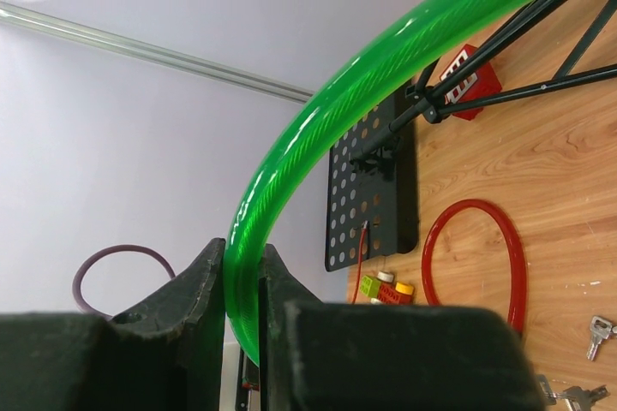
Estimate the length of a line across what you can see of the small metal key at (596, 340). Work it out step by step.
Real span ≈ 4.0 cm
Edge pixels: (590, 360), (604, 318)
Span in pixels = sqrt((604 - 590)^2 + (360 - 318)^2) = 44 px
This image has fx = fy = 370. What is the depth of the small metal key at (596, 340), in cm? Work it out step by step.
Distance from the camera = focal length * real span / span in pixels = 370 * 4.0 / 44 = 33.6 cm
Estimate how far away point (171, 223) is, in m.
0.849
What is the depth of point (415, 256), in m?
0.615
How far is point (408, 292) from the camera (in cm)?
59.1
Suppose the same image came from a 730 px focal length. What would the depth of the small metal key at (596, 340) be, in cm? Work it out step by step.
Distance from the camera = focal length * real span / span in pixels = 730 * 4.0 / 44 = 66.4 cm
